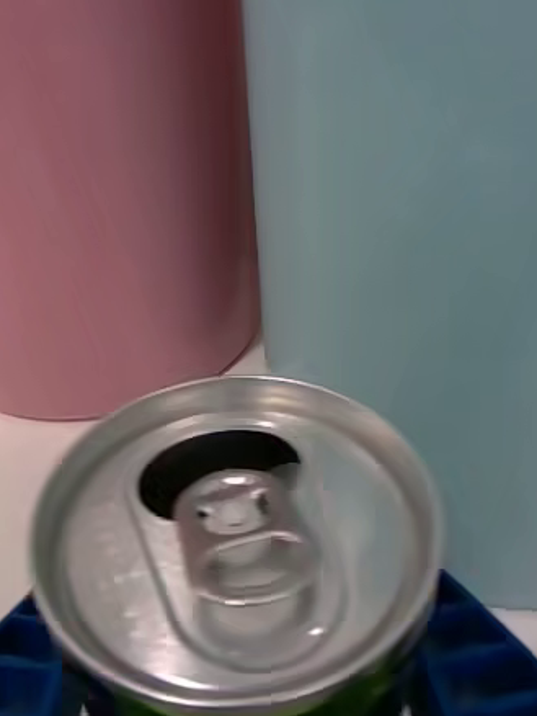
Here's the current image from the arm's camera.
How far is point <44, 79> from me, looking through this camera? 18.3cm
In terms of distance to the camera, which is greater: point <506, 53> or point <149, 272>? point <149, 272>
What's the range from the camera to point <464, 56>? 11.1cm
what depth is point <314, 319> at 16.6cm
Camera-to-point <487, 164> range? 12.0cm
Estimate how far point <506, 53> lies from point <314, 319> in the physical scene. 7.6cm
